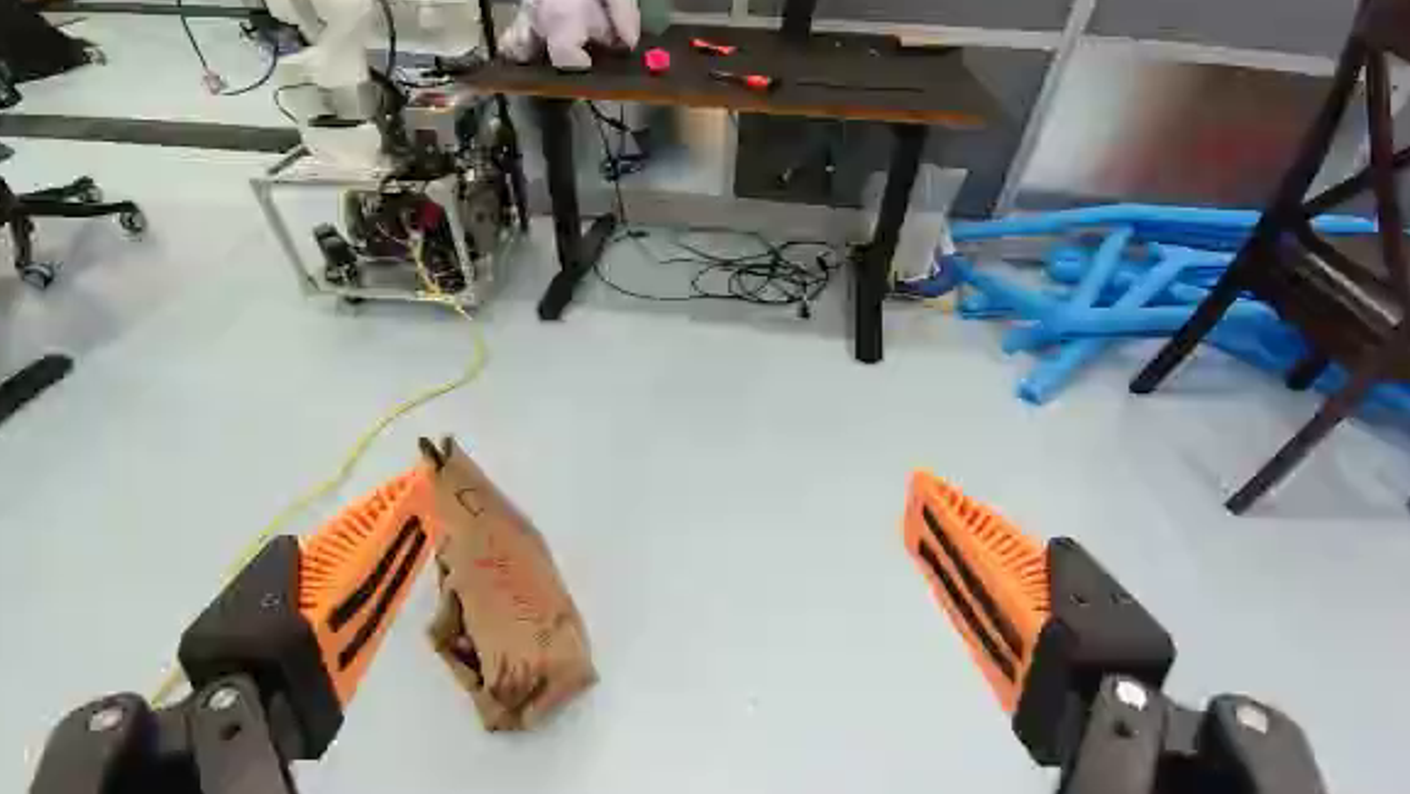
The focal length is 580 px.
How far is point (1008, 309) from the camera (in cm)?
161.4
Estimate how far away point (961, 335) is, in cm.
162.4
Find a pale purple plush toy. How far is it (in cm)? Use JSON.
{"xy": [587, 3], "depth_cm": 129.1}
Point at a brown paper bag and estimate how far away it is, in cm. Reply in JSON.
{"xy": [507, 626], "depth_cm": 74.0}
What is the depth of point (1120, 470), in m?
1.269
